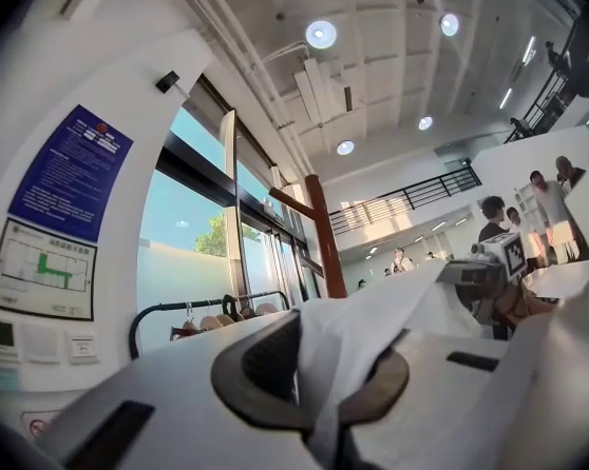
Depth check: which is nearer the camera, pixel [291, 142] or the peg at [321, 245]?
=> the peg at [321, 245]
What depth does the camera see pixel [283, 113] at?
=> 288cm
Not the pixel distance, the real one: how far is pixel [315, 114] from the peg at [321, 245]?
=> 453cm
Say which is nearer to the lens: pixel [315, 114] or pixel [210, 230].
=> pixel [210, 230]
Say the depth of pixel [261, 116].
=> 271cm
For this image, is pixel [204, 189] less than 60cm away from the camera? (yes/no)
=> no
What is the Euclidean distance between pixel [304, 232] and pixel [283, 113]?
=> 292cm
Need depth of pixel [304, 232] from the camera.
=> 429cm
